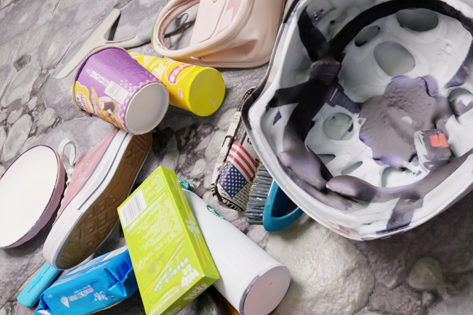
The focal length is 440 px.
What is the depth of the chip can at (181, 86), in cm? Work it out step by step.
Edges: (131, 56), (221, 75)
Actual span across the view ≈ 14.7 cm
Span in the image = √((221 − 131)² + (75 − 56)²) = 92 px
Distance = focal length × actual span / span in the image = 440 × 14.7 / 92 = 70.3 cm
